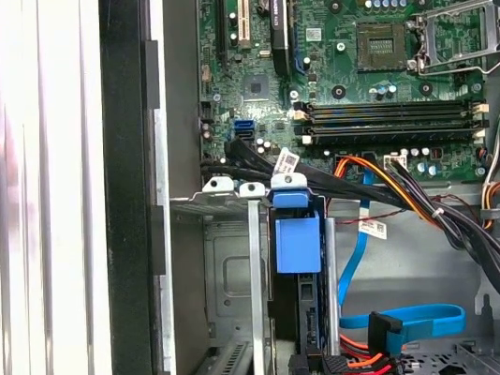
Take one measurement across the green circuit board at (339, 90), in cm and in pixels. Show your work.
True span: about 24.5 cm
Edges: (200, 90), (483, 90)
Span in pixels = 483 - 200 = 283 px
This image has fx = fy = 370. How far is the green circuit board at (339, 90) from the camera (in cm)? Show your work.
Depth = focal length * true span / span in pixels = 370 * 24.5 / 283 = 32.0 cm
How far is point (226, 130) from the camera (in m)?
0.322
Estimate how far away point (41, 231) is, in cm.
34.5
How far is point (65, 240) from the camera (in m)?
0.344
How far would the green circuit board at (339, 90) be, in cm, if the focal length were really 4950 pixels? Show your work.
Depth = focal length * true span / span in pixels = 4950 * 24.5 / 283 = 428.5 cm
